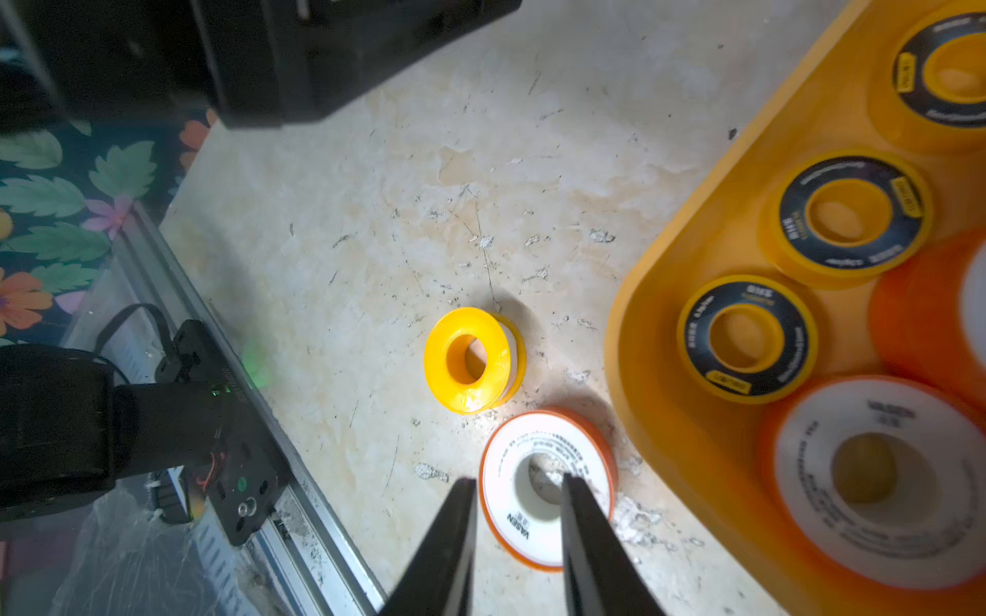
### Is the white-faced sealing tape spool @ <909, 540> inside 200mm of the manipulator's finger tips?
Yes.

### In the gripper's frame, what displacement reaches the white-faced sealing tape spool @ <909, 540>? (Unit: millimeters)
right 137, then down 33, then forward 9

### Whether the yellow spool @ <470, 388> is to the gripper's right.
No.

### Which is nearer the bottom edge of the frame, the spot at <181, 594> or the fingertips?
The spot at <181, 594>.

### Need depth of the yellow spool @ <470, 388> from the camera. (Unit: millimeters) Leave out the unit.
195

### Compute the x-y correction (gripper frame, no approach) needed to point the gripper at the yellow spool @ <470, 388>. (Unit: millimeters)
left 20, then down 40

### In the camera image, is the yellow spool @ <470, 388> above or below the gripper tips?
Above.

